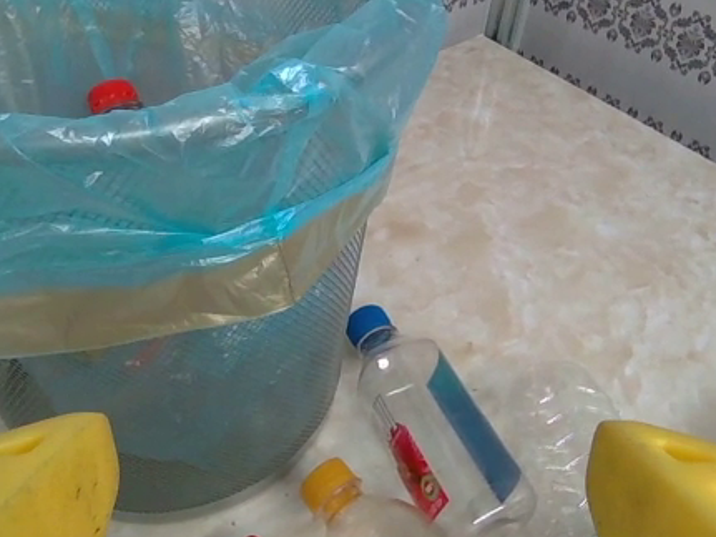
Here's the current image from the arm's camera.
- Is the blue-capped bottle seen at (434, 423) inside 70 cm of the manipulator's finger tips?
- yes
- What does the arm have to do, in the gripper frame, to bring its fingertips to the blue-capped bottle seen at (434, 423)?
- 4.8 cm right / 20.4 cm down / 21.7 cm forward
